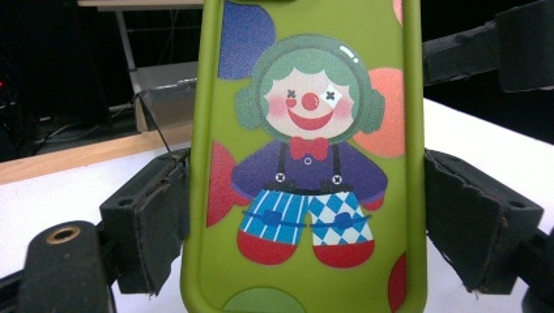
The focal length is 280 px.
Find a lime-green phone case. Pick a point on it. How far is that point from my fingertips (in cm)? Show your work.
Where the fingertips would meet: pixel (301, 175), depth ≈ 11.4 cm
Lime-green phone case: pixel (305, 241), depth ≈ 8.2 cm
Ahead = object depth − fingertip depth = 8.2 − 11.4 = -3.2 cm
Right of the fingertips ≈ -0.1 cm
Down from the fingertips ≈ 1.7 cm
Distance = √(ahead² + right² + down²) = √((-3.2)² + (-0.1)² + 1.7²) = 3.6 cm
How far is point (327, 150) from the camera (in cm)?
8.6
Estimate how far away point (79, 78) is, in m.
1.398
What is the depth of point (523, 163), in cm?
38.7
